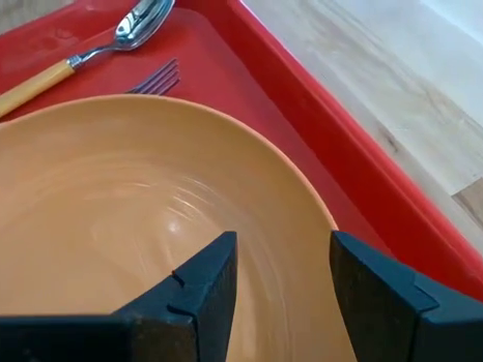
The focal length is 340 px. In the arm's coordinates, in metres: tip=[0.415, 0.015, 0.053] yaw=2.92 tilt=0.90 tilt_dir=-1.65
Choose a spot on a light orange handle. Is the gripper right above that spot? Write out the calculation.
Light orange handle: at (13, 98)
Spot straight below the gripper: (298, 276)
Offset right in the picture: about -0.195 m
Offset up in the picture: about 0.138 m
Picture right, in the arm's axes = (cos(yaw), sin(yaw)) = (cos(2.92), sin(2.92)) = (-0.976, 0.220)
Picture up, in the arm's axes = (-sin(yaw), cos(yaw)) = (-0.220, -0.976)
Move = offset right * picture right + offset up * picture up = -0.195 * (-0.976, 0.220) + 0.138 * (-0.220, -0.976) = (0.160, -0.178) m
New position = tip + move = (0.415, 0.015) + (0.160, -0.178) = (0.575, -0.163) m
Length of the move = sqrt(0.160^2 + (-0.178)^2) = 0.239 m
Lined up (within 0.02 m)? 0.239 >= 0.02, so no
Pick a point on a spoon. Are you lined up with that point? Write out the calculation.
Spoon: at (142, 21)
Spot straight below the gripper: (298, 276)
Offset right in the picture: about -0.109 m
Offset up in the picture: about 0.205 m
Picture right, in the arm's axes = (cos(yaw), sin(yaw)) = (cos(2.92), sin(2.92)) = (-0.976, 0.220)
Picture up, in the arm's axes = (-sin(yaw), cos(yaw)) = (-0.220, -0.976)
Move = offset right * picture right + offset up * picture up = -0.109 * (-0.976, 0.220) + 0.205 * (-0.220, -0.976) = (0.061, -0.224) m
New position = tip + move = (0.415, 0.015) + (0.061, -0.224) = (0.476, -0.209) m
Length of the move = sqrt(0.061^2 + (-0.224)^2) = 0.232 m
Lined up (within 0.02 m)? 0.232 >= 0.02, so no
